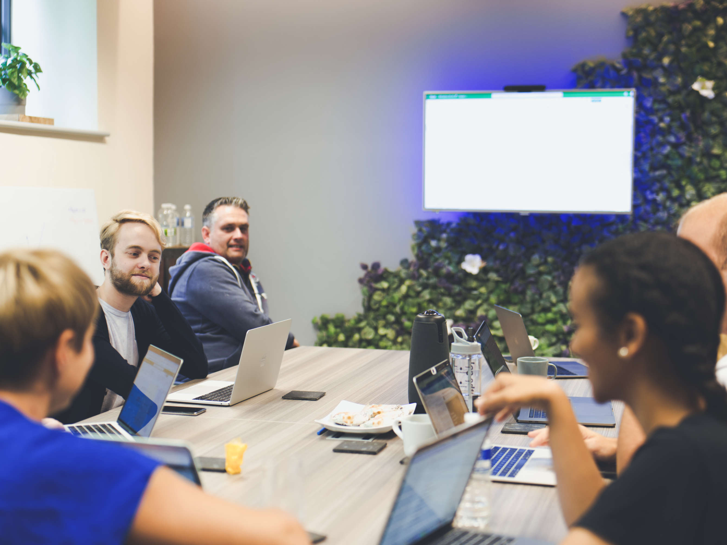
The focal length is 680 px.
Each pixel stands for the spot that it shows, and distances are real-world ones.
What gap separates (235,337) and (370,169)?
1.67m

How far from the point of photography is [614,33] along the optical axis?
12.6ft

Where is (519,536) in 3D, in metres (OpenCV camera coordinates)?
(0.26, 0.43, 1.12)

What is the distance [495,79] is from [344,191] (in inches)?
44.9

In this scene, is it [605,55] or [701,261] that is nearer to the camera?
[701,261]

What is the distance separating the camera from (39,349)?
865mm

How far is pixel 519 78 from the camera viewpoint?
4.00m

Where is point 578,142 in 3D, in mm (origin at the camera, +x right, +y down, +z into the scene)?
(1188, -718, 3763)

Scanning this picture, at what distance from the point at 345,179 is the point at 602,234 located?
159cm

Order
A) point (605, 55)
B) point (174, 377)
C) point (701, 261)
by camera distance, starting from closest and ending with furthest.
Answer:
point (701, 261), point (174, 377), point (605, 55)

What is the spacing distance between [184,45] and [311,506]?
3999mm

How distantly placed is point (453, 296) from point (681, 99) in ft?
5.52

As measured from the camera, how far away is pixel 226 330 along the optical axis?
3064mm

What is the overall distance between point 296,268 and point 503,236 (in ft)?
4.43

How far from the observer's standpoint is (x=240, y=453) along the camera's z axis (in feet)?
4.68

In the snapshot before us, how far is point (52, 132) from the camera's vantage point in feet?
12.0

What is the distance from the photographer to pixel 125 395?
7.04ft

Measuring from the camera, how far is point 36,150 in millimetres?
3566

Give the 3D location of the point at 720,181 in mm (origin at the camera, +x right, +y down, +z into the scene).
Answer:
(1971, -500, 3739)

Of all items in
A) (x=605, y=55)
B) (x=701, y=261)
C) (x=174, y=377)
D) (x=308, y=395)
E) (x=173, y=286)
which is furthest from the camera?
(x=605, y=55)

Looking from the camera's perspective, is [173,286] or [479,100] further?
[479,100]

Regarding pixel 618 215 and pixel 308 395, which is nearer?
pixel 308 395

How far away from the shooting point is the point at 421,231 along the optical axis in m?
4.19
